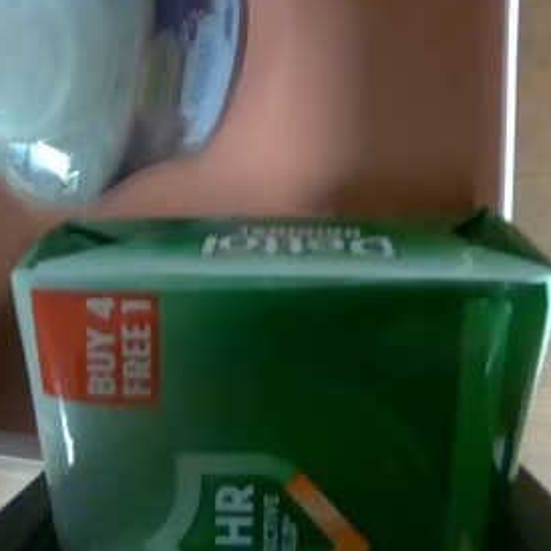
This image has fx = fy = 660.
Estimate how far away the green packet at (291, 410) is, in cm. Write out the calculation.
Physical size ≈ 4.8 cm
Endpoints: (36, 417), (526, 405)
Size in pixels = √((526 - 36)² + (417 - 405)²) = 490 px
Depth = focal length · physical size / size in pixels = 660 · 4.8 / 490 = 6.5 cm
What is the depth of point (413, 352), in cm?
6.1
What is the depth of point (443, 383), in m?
0.062
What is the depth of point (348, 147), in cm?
25.1
